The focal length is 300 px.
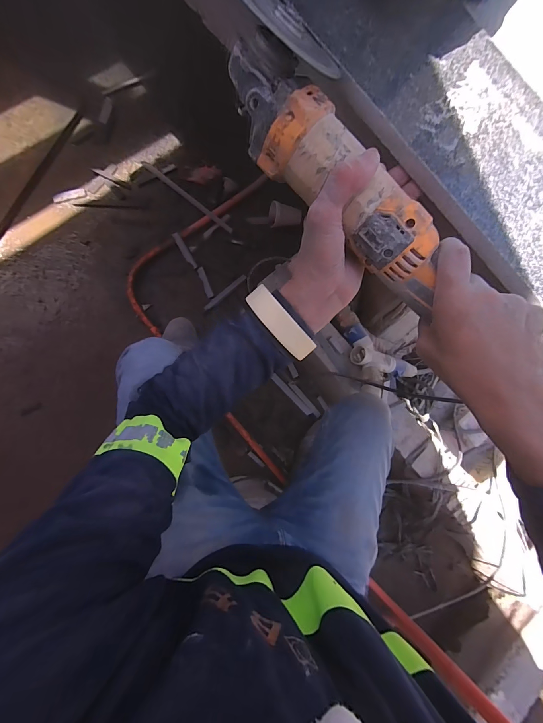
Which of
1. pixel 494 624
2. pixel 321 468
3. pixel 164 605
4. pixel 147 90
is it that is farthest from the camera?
pixel 147 90

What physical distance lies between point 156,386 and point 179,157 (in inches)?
40.27

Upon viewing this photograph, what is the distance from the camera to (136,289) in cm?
92.6

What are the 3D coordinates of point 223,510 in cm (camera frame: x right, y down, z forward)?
(-7.0, 21.6, 44.3)

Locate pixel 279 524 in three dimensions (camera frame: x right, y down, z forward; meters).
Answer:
(0.012, 0.257, 0.479)

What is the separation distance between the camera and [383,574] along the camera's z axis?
0.984 metres

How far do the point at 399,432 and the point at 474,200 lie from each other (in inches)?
26.01

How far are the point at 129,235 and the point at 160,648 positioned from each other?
41.23 inches

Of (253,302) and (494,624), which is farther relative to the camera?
(494,624)

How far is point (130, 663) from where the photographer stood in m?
0.155

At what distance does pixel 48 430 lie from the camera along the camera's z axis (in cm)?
89.3

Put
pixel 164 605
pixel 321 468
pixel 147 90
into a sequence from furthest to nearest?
1. pixel 147 90
2. pixel 321 468
3. pixel 164 605

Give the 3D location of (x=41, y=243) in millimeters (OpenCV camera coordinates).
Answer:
(-703, -359, 930)

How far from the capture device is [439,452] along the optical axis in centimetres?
82.2

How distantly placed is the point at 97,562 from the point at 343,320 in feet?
2.419

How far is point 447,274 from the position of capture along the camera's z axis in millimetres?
263

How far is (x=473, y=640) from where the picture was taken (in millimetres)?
887

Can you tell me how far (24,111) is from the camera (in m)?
0.953

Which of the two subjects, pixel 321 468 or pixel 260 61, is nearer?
pixel 260 61

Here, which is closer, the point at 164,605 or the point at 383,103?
the point at 164,605

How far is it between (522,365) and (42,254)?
1.166 meters

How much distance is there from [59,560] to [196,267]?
3.051ft

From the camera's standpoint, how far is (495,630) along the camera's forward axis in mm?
860
